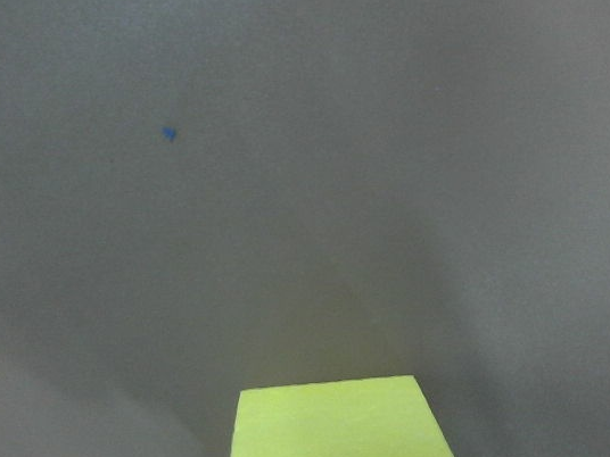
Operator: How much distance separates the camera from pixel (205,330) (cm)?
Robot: That's 18.2 cm.
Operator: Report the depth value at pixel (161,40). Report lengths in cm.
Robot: It's about 16.7 cm away.
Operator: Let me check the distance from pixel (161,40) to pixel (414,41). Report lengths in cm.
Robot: approx 8.2 cm
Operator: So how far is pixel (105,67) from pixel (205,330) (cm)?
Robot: My estimate is 9.3 cm.
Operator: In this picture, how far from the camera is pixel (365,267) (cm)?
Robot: I'd estimate 18.1 cm.
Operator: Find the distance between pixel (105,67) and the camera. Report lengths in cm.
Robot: About 16.7 cm from the camera.
